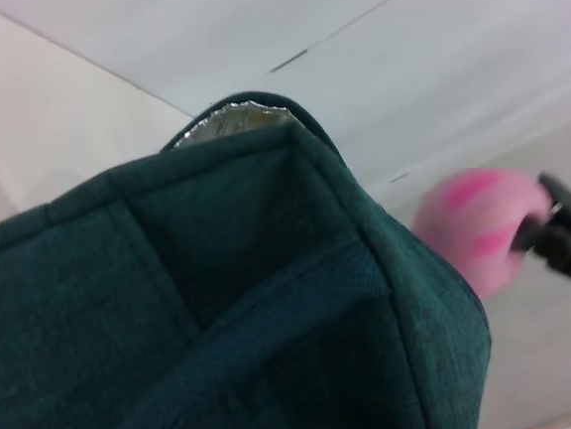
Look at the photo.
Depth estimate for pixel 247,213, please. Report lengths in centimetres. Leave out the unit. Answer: 17.1
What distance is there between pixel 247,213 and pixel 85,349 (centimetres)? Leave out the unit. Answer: 5.7
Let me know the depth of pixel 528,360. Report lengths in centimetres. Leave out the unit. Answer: 153.7
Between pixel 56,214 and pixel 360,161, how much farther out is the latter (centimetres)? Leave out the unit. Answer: 90.3
